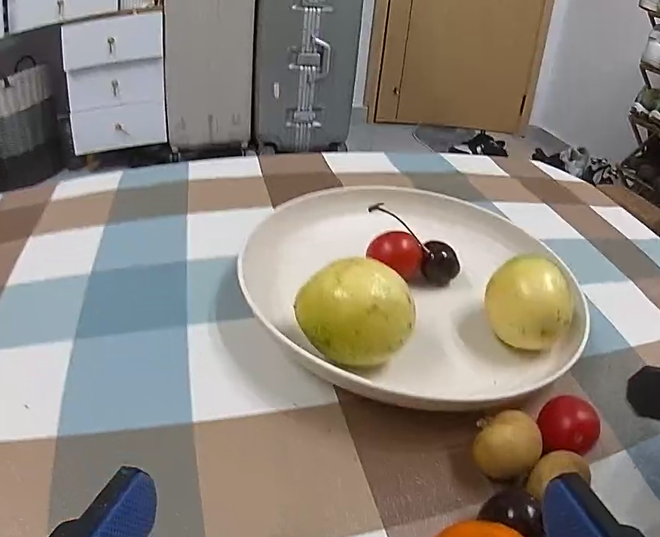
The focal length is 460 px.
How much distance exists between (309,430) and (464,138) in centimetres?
319.6

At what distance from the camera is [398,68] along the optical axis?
3.040 meters

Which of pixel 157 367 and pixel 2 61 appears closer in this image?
pixel 157 367

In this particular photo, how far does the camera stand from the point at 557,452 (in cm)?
20.2

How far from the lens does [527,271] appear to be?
279 millimetres

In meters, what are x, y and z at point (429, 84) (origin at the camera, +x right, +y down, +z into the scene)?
(0.695, -1.350, 3.137)

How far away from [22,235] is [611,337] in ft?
1.823

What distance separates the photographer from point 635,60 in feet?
7.181

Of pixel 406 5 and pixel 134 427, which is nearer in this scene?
pixel 134 427

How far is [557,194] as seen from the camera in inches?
22.69

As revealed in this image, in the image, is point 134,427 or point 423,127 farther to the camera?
point 423,127

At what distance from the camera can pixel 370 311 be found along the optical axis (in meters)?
0.242

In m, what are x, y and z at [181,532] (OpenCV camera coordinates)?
(-0.071, 0.120, 0.183)

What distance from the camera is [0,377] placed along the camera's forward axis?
0.814 feet

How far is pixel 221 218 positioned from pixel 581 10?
3422mm

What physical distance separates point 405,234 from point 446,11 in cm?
314.0

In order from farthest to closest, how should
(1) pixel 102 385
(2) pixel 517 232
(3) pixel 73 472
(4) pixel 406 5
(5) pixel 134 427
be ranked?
(4) pixel 406 5 > (2) pixel 517 232 > (1) pixel 102 385 > (5) pixel 134 427 > (3) pixel 73 472

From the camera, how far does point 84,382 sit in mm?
254

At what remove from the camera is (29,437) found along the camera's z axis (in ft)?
0.705

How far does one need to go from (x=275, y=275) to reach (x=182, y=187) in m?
0.209

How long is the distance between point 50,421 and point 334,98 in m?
2.002

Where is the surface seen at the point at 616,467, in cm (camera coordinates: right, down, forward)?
(17.6, 11.5, 22.4)

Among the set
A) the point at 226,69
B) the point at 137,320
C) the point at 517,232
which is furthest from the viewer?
the point at 226,69
